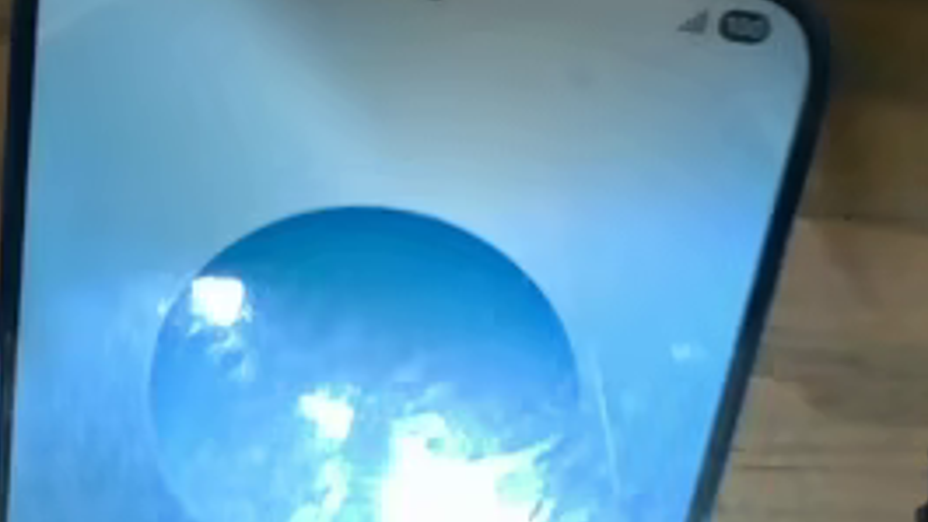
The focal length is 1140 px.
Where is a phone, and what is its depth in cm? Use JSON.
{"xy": [407, 145], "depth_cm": 10.7}
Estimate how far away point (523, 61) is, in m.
0.10
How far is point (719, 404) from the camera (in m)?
0.11
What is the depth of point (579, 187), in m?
0.11
